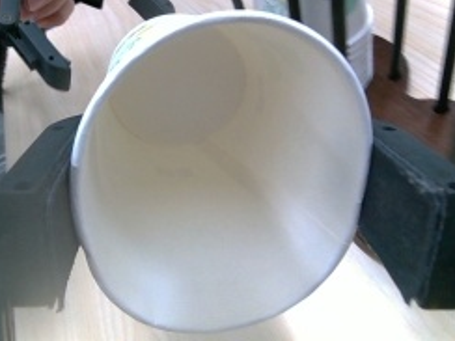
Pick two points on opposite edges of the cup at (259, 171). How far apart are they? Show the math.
True size ≈ 6.2 cm
Edge pixels: (71, 171), (366, 171)
Size in pixels = 366 - 71 = 295 px
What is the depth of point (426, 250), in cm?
7.0
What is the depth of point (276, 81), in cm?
11.6
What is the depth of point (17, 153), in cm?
34.4
